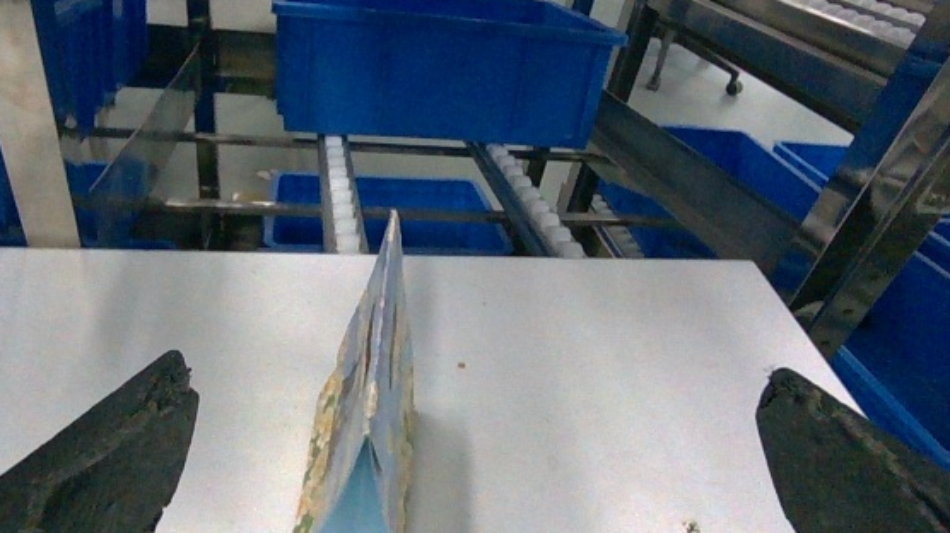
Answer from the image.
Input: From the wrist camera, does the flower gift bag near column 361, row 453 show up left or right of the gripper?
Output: left
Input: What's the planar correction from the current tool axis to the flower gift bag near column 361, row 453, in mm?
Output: left: 29, then down: 118
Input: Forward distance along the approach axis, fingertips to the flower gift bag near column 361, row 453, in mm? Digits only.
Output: 88
